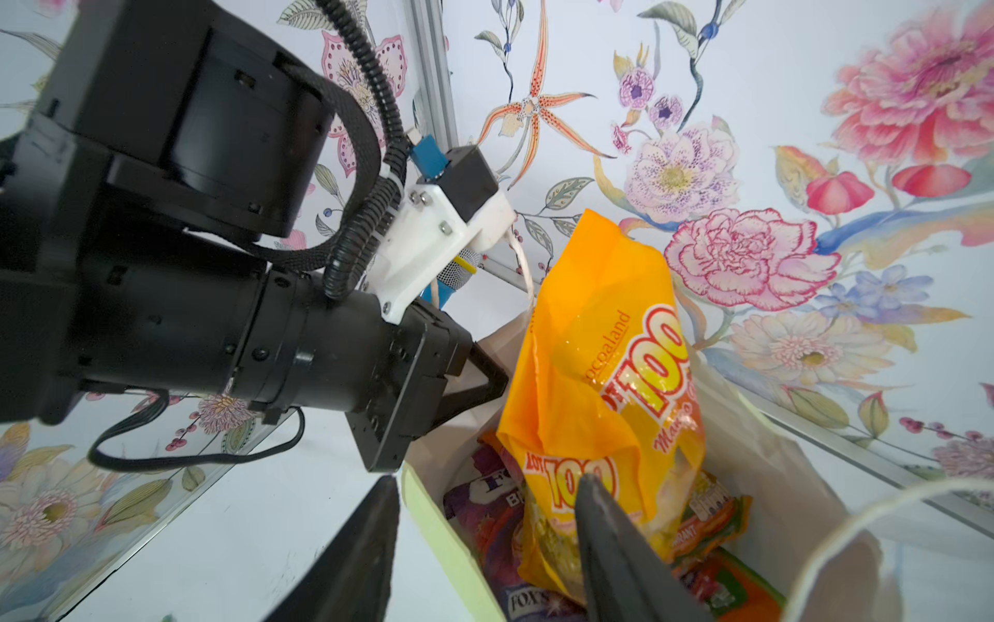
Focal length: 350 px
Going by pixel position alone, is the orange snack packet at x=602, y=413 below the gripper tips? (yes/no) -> No.
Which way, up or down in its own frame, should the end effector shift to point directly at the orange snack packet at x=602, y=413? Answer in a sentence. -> To aim directly at the orange snack packet at x=602, y=413, the end effector must shift, in its own frame, down.
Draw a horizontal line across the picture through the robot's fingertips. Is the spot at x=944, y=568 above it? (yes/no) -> No.
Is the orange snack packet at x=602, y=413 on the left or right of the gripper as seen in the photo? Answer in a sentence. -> The orange snack packet at x=602, y=413 is positioned to the gripper's right.
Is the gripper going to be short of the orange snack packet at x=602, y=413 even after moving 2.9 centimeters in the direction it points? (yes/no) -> yes
